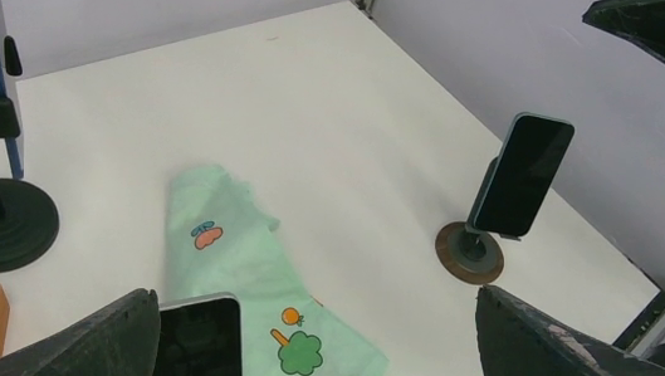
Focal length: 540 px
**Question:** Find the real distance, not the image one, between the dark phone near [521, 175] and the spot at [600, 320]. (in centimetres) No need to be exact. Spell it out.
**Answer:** twenty-four centimetres

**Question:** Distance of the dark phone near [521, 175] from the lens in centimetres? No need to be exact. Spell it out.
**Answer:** sixty-two centimetres

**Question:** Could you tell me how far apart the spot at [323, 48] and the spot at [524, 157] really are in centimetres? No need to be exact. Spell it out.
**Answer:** forty-two centimetres

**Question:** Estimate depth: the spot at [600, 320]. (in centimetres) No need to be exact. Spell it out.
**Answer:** seventy centimetres

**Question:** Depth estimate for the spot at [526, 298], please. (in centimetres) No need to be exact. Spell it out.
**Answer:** sixty-eight centimetres

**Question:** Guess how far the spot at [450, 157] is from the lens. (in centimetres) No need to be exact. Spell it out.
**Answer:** eighty-one centimetres

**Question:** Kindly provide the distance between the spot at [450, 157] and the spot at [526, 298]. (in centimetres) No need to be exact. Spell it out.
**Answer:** twenty-four centimetres

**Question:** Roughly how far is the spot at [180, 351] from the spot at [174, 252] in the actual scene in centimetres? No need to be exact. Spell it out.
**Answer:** twenty-one centimetres

